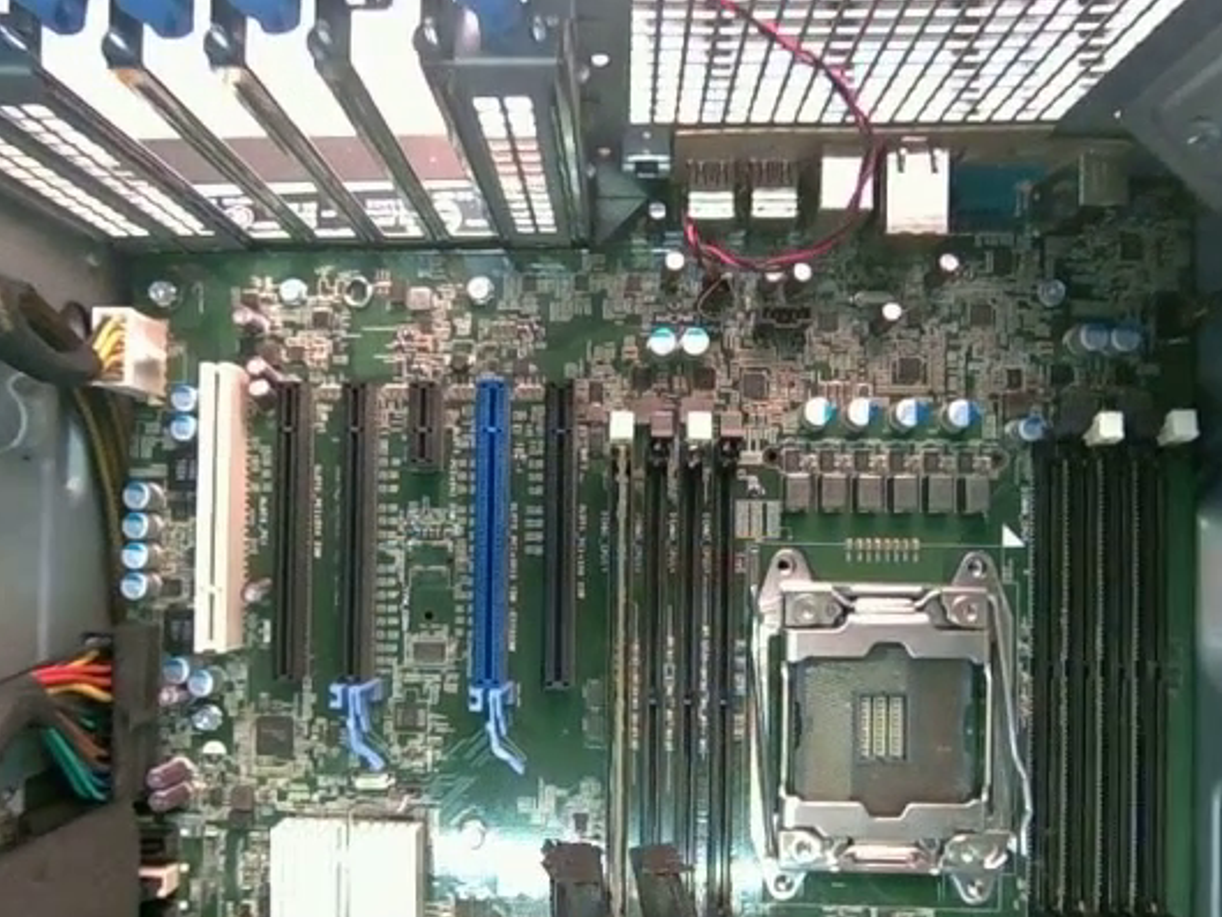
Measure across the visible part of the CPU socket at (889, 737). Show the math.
Real span ≈ 8.5 cm
Endpoints: (889, 583), (889, 871)
Span in pixels = 871 - 583 = 288 px
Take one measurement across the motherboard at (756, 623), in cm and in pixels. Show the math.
Real span ≈ 31.0 cm
Endpoints: (165, 623), (1190, 623)
Span in pixels = 1190 - 165 = 1025 px
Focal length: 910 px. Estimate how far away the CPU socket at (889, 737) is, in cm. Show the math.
Distance = focal length · real span / span in pixels = 910 · 8.5 / 288 = 26.9 cm
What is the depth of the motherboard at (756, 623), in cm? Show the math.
Distance = focal length · real span / span in pixels = 910 · 31.0 / 1025 = 27.5 cm
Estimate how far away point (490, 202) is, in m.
0.244
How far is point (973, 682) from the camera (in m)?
0.268
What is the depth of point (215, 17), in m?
0.171
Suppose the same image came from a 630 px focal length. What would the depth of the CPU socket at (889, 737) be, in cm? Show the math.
Distance = focal length · real span / span in pixels = 630 · 8.5 / 288 = 18.6 cm
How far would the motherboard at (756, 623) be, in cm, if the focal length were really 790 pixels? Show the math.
Distance = focal length · real span / span in pixels = 790 · 31.0 / 1025 = 23.9 cm
